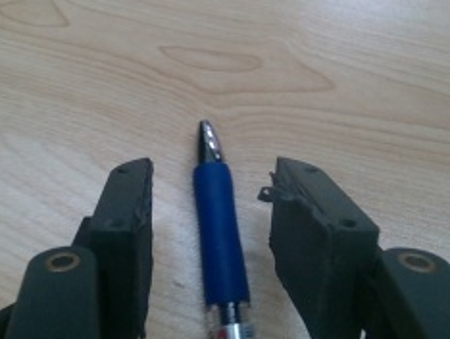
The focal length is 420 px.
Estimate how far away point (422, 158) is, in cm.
12.9
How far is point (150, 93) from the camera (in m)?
0.143
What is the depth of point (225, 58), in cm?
14.8
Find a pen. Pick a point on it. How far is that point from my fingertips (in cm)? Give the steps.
Where the fingertips would meet: pixel (211, 193), depth ≈ 11.2 cm
Pen: pixel (231, 330), depth ≈ 10.2 cm
Forward = object depth − fingertip depth = 10.2 − 11.2 = -1.0 cm
Right of the fingertips ≈ 0.4 cm
Down from the fingertips ≈ 3.3 cm
Distance = √(forward² + right² + down²) = √((-1.0)² + 0.4² + 3.3²) = 3.5 cm
